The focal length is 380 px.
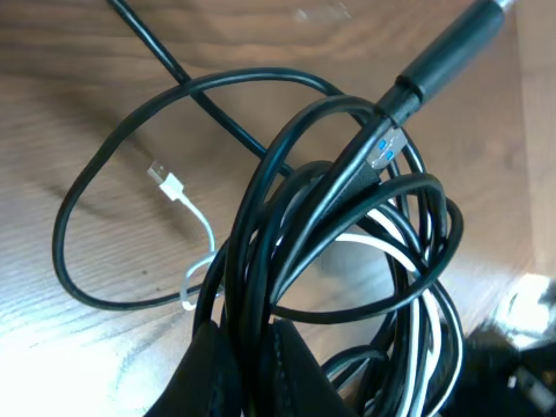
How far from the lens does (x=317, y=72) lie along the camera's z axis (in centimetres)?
38.6

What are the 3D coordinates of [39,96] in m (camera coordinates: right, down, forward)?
(-0.153, -0.072, 0.230)

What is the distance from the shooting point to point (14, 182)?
0.730ft

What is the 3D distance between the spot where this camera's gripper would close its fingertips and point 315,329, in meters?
0.323

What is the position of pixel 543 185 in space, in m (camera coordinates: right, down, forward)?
(0.502, -0.043, 0.748)

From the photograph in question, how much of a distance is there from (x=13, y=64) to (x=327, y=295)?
0.342m

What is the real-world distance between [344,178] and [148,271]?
233mm

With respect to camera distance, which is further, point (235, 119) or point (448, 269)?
point (448, 269)

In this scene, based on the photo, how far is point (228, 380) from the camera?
75 millimetres

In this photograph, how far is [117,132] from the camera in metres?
0.256

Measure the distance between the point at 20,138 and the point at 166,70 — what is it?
0.377 ft

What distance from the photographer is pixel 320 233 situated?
0.093 m

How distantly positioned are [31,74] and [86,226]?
0.103 m

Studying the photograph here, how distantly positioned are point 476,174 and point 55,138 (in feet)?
1.954

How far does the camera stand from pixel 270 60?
1.140ft

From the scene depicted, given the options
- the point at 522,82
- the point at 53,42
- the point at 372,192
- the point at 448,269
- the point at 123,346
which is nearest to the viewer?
the point at 372,192

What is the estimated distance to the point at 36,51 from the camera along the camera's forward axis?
22.7 centimetres

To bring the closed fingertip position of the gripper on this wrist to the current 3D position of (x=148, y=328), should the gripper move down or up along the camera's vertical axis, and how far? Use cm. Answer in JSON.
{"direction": "down", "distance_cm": 5.9}

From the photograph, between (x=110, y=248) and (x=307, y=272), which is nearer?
(x=110, y=248)

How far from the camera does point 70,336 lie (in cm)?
24.7

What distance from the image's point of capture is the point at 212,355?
0.069m

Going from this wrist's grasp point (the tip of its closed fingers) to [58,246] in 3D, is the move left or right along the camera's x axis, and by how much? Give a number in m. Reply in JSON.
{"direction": "left", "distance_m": 0.138}

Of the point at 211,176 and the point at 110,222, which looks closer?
the point at 110,222

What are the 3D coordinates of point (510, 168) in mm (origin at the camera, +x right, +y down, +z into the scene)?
(412, -71, 699)

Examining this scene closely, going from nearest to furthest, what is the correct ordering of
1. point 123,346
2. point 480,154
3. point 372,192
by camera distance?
1. point 372,192
2. point 123,346
3. point 480,154

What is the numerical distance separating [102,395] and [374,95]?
0.404 metres

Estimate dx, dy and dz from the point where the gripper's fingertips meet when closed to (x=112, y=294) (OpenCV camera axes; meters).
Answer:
(-0.112, 0.029, 0.170)
